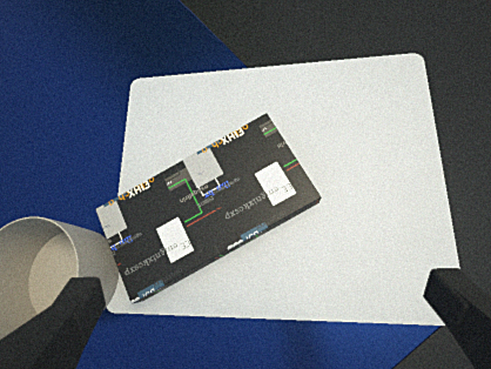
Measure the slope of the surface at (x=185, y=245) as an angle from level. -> 0 degrees
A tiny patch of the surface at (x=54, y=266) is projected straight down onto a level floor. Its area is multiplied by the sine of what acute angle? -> 90 degrees
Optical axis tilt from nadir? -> 17 degrees
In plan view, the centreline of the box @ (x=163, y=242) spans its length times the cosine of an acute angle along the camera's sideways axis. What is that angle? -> 28 degrees
